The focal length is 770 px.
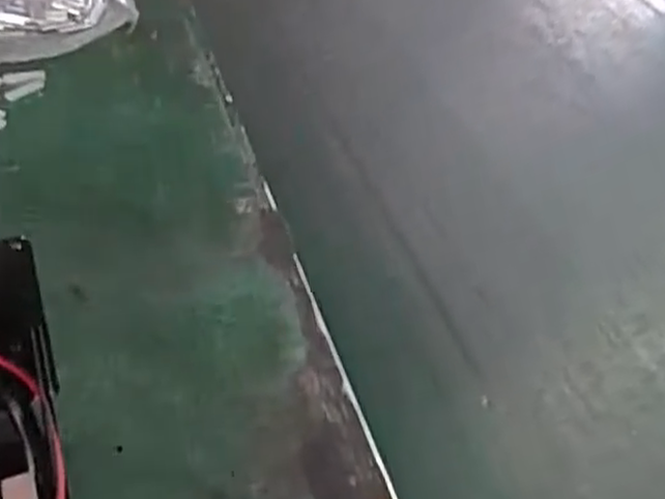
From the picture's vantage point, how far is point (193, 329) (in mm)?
337

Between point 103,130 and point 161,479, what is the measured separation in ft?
0.698

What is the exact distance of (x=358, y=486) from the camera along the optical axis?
30.3 centimetres

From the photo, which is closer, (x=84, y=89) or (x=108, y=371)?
(x=108, y=371)

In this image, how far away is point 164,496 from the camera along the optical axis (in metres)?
0.284

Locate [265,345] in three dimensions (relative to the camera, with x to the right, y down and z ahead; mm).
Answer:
(-30, 41, 338)

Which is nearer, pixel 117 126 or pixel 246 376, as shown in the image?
pixel 246 376

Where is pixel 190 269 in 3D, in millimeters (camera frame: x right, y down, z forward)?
(-67, 10, 362)

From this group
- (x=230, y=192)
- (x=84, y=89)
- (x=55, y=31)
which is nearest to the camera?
(x=230, y=192)

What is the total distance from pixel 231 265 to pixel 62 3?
8.99 inches

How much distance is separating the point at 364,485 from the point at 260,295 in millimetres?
95

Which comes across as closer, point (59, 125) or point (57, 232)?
point (57, 232)

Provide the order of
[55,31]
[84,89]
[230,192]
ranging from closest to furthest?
[230,192] → [84,89] → [55,31]

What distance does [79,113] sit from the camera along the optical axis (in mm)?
430

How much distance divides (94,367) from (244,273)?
0.083 m

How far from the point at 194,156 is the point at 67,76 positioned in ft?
0.338

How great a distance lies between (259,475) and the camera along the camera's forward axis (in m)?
0.297

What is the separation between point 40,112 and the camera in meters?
0.423

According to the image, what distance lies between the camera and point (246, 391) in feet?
1.052

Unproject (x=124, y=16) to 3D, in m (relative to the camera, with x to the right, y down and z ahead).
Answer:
(-0.131, -0.147, 0.466)

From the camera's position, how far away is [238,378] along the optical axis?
0.324 meters

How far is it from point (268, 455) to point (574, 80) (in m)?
0.397

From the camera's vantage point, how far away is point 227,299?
1.151ft
